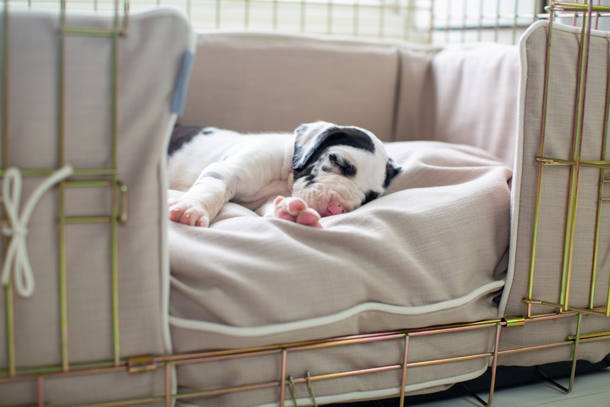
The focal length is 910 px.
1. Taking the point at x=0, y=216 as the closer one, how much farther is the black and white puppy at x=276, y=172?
39.5 centimetres
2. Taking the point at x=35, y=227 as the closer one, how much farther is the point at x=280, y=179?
39.0 centimetres
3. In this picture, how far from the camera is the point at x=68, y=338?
92.1 centimetres
